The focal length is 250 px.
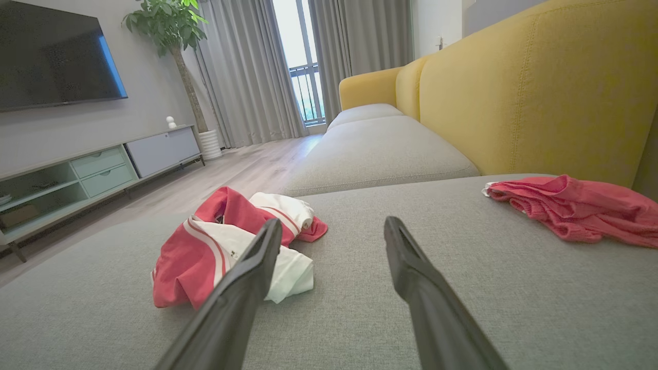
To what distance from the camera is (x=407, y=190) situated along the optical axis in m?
0.461

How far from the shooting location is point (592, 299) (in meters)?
0.204

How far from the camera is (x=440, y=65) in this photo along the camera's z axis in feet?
3.456

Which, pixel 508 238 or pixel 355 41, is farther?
pixel 355 41

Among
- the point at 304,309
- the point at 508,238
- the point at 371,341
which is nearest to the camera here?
the point at 371,341

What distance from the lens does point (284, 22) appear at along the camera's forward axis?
3.455 metres

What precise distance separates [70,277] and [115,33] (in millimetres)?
3279

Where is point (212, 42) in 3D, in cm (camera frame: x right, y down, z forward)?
(-167.0, -232.4, 354.1)

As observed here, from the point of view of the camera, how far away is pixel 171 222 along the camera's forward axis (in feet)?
1.694

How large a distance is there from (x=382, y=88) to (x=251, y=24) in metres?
2.172

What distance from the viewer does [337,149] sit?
0.933 meters

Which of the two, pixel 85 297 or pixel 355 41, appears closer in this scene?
pixel 85 297

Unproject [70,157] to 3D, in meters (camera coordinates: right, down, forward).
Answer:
(-1.795, -0.331, 1.679)

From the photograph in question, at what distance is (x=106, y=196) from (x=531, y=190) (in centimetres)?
255.9

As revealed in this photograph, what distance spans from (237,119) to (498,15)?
3611 millimetres

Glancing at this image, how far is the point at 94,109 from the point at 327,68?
2664 mm

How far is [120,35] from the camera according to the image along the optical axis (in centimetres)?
249.1

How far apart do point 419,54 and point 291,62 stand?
1.813 meters

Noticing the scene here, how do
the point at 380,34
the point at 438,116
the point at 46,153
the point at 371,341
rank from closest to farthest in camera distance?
1. the point at 371,341
2. the point at 438,116
3. the point at 46,153
4. the point at 380,34

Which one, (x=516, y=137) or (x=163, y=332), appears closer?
(x=163, y=332)

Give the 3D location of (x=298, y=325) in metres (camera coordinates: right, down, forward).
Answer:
(-0.028, 0.111, 0.233)

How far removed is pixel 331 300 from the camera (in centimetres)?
25.0

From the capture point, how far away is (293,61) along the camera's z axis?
143.65 inches
